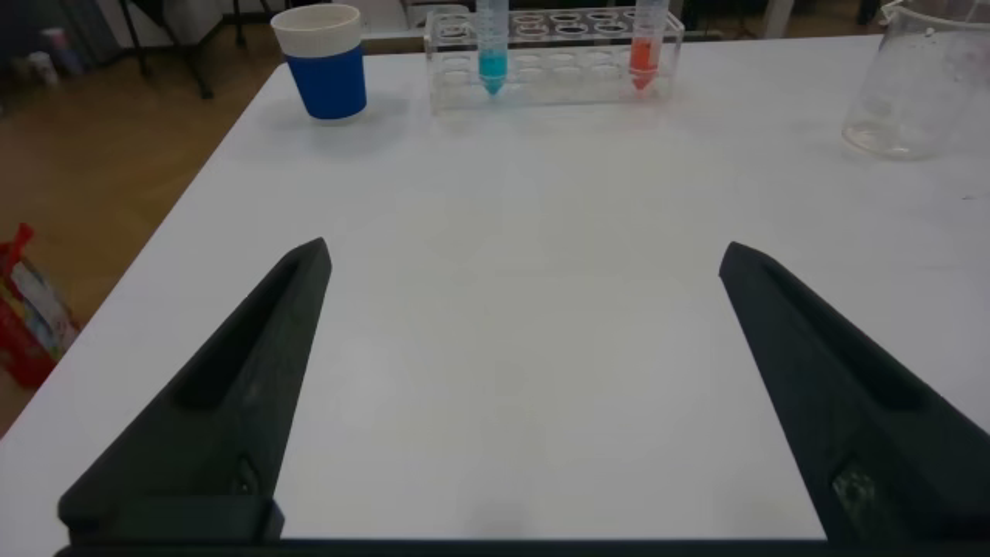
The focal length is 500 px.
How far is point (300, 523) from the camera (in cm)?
21.8
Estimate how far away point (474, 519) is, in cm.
21.7
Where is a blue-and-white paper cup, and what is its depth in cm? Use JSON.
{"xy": [320, 79], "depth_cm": 44.9}
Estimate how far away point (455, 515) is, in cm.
21.9
